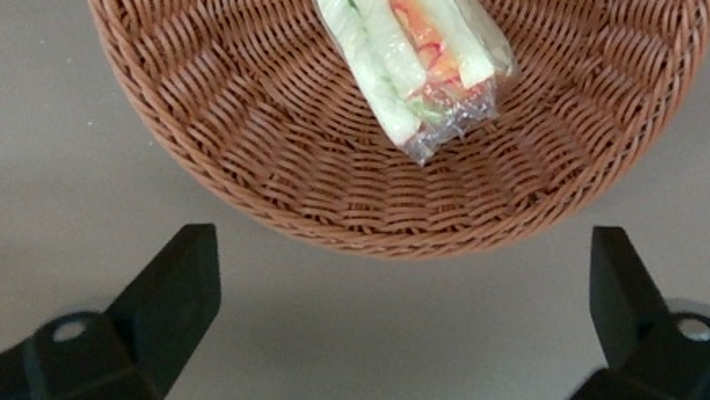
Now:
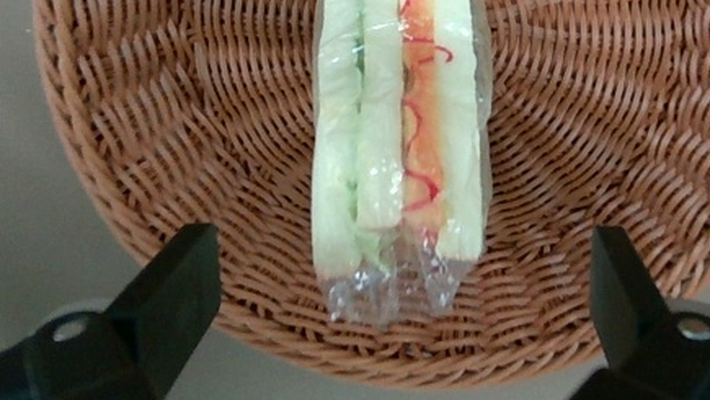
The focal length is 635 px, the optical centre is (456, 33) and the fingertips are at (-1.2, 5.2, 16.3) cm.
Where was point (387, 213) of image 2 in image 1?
[414, 77]
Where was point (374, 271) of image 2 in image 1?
[429, 119]
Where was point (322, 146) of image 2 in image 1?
[354, 66]
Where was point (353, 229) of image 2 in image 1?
[401, 102]
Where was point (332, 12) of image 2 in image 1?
out of view
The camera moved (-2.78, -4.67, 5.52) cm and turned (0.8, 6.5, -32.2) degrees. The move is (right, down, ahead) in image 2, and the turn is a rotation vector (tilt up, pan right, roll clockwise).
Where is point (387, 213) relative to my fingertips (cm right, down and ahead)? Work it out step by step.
In image 1: (414, 77)
Lens distortion: small
Corrected for the turn = (414, 77) rotated by (-0.8, -6.5, 32.2) degrees = (325, 37)
Disparity in y = 37 − 213 = -176 px
Pixels from centre = 37 − 33 = 4 px
Depth = (focal length × move down − pixels from centre × move ahead) ÷ disparity = (635 × (-4.67) − 4 × 5.52) ÷ (-176) = (-2965.45 − 22.08) ÷ (-176) = -2987.53 ÷ (-176) = 17.0 cm
Right of the camera = (x − centre x) × depth ÷ focal length = (387 − 456) × 17.0 ÷ 635 = -1.8 cm
Down from the camera = (y − centre y) × depth ÷ focal length = (213 − 33) × 17.0 ÷ 635 = 4.8 cm
From the fingertips = (right, down, depth) − fingertips = (-1.8, 4.8, 17.0) − (-1.2, 5.2, 16.3) = (-0.6, -0.4, 0.7) cm
Between the fingers? maybe
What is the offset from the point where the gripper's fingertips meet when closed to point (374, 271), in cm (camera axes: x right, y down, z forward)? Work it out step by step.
In image 1: (429, 119)
Lens distortion: small
Corrected for the turn = (429, 119) rotated by (-0.8, -6.5, 32.2) degrees = (315, 81)
Disparity in y = 81 − 271 = -190 px
Pixels from centre = 81 − 33 = 48 px
Depth = (focal length × move down − pixels from centre × move ahead) ÷ disparity = (635 × (-4.67) − 48 × 5.52) ÷ (-190) = (-2965.45 − 264.96) ÷ (-190) = -3230.41 ÷ (-190) = 17.0 cm
Right of the camera = (x − centre x) × depth ÷ focal length = (374 − 456) × 17.0 ÷ 635 = -2.2 cm
Down from the camera = (y − centre y) × depth ÷ focal length = (271 − 33) × 17.0 ÷ 635 = 6.4 cm
From the fingertips = (right, down, depth) − fingertips = (-2.2, 6.4, 17.0) − (-1.2, 5.2, 16.3) = (-1.0, 1.2, 0.7) cm
Between the fingers? maybe
